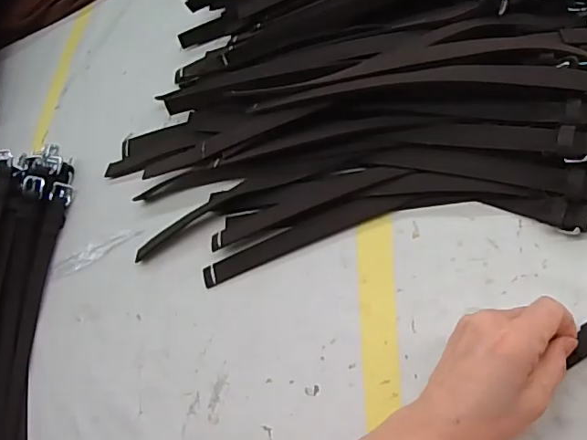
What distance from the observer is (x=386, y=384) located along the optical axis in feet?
1.103

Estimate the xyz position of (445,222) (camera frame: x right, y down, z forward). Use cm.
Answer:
(10.0, 0.2, 36.0)

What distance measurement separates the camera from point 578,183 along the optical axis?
31.3 centimetres

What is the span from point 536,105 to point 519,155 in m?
0.035

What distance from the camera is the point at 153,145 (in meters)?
0.465

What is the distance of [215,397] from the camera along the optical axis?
0.375 metres

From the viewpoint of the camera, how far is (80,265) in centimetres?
45.8

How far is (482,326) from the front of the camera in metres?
0.265

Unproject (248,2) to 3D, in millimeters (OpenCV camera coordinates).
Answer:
(-50, -184, 461)

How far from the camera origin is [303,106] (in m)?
0.395

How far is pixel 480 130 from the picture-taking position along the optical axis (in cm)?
34.4

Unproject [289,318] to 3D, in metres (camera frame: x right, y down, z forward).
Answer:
(-0.004, 0.065, 0.375)

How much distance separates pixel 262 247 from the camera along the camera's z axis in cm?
40.0

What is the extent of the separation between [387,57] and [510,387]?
24.0cm
